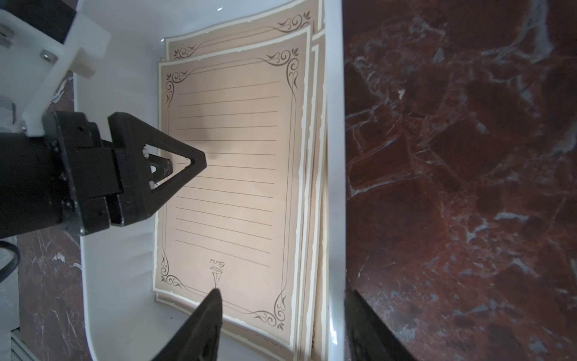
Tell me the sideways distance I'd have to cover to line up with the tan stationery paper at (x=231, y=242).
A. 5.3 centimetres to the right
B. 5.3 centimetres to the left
B
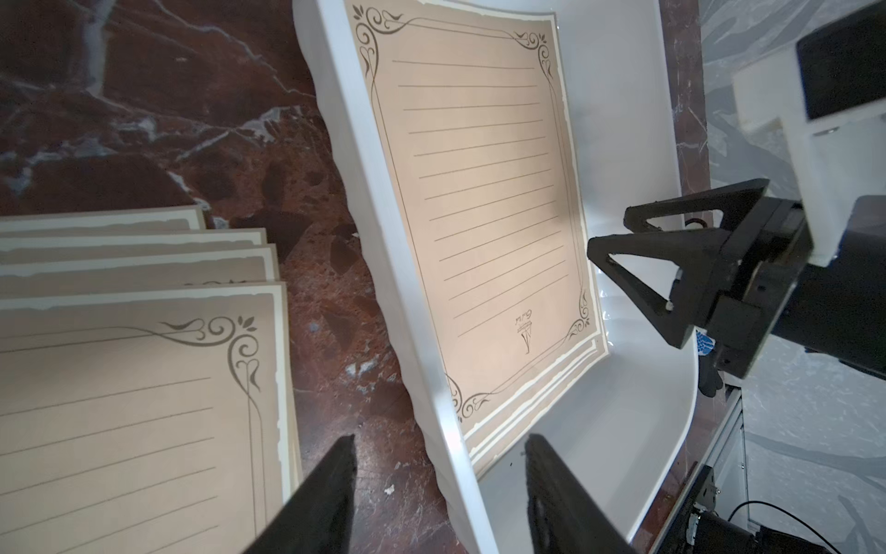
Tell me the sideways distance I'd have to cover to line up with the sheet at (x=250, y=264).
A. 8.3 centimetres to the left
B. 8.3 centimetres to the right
A
